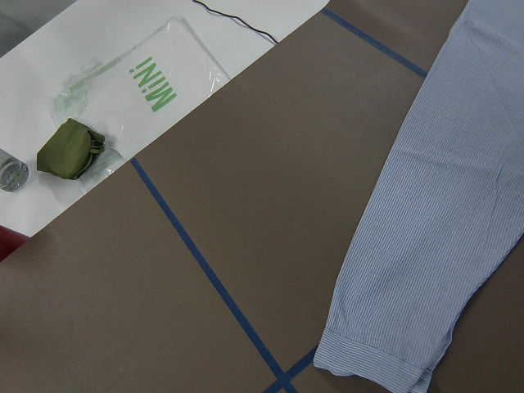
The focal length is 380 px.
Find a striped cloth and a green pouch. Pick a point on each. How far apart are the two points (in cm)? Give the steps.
Striped cloth: at (443, 220), depth ≈ 44.2 cm
Green pouch: at (68, 155), depth ≈ 74.3 cm
Gap in the image plane ≈ 59.9 cm
Depth gap = 74.3 − 44.2 = 30.1 cm
Distance = √(gap in the image plane² + depth gap²) = √(59.9² + 30.1²) = 67.0 cm
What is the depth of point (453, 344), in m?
0.391
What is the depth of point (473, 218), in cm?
43.7
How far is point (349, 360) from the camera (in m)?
0.398
